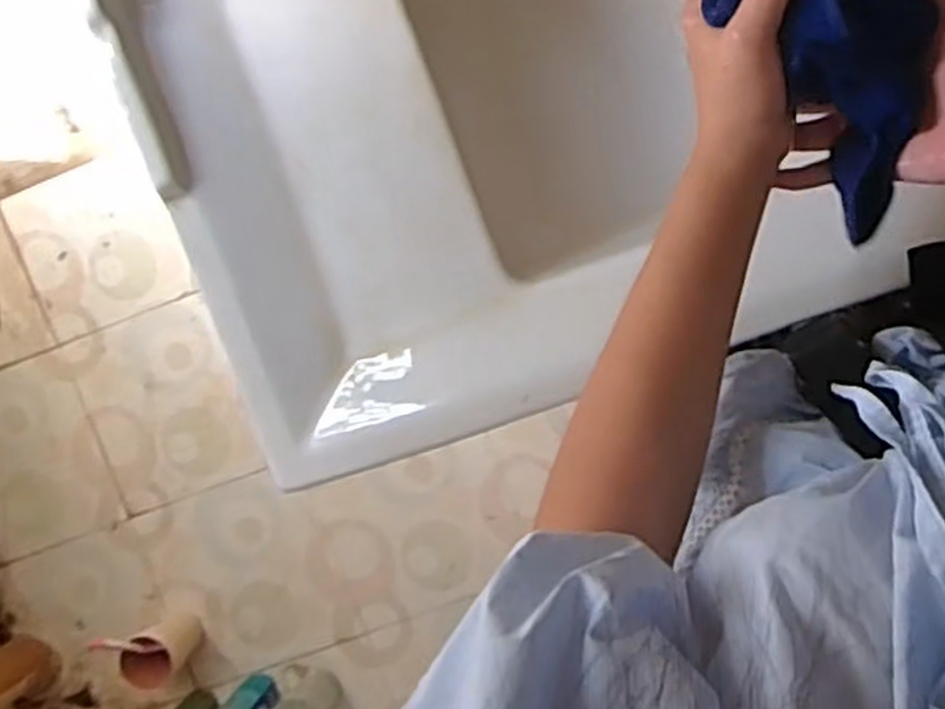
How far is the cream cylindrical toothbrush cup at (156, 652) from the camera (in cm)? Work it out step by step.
Endpoints: (120, 674), (205, 630)
Actual size ≈ 14.8 cm
Apparent size = √((205 − 120)² + (674 − 630)²) = 96 px
Focal length ≈ 890 px
Depth = focal length × actual size / apparent size = 890 × 14.8 / 96 = 137.2 cm
